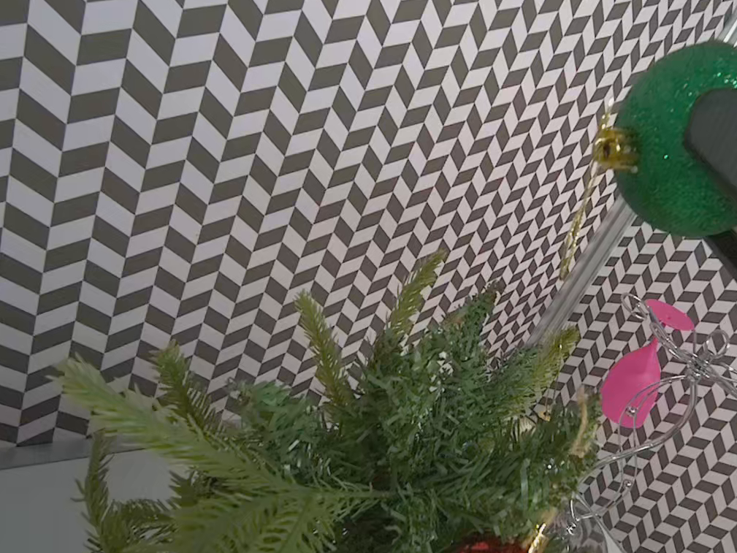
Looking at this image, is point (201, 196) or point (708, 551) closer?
point (201, 196)

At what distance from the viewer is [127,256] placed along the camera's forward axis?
47.2 centimetres

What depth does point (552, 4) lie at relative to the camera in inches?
19.04

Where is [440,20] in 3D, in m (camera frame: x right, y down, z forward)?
(0.070, -0.216, 0.450)

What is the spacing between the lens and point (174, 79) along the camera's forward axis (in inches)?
15.88

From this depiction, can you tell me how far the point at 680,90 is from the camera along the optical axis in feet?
0.422

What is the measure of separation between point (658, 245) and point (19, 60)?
30.18 inches

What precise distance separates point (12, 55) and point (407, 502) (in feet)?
1.154

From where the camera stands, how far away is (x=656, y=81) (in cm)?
13.5

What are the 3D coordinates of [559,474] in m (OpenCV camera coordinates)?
(0.074, 0.072, 0.175)

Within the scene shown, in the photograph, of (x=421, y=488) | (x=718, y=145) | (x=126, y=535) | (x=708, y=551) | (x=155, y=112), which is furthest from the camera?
(x=708, y=551)

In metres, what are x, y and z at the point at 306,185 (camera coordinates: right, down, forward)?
(-0.052, -0.080, 0.499)

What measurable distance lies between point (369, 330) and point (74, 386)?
0.506 meters

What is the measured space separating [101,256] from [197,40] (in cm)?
18.4

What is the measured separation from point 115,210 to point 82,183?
1.10 inches

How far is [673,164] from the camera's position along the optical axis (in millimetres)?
129

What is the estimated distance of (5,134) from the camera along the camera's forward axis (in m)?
0.388

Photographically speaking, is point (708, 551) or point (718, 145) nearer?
point (718, 145)

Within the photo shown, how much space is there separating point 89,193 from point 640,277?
28.59 inches

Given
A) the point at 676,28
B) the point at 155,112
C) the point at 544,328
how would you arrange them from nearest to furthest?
the point at 155,112 → the point at 676,28 → the point at 544,328

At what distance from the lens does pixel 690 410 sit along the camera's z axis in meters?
0.649

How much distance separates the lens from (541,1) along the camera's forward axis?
1.566ft

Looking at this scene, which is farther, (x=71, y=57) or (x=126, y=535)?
(x=71, y=57)
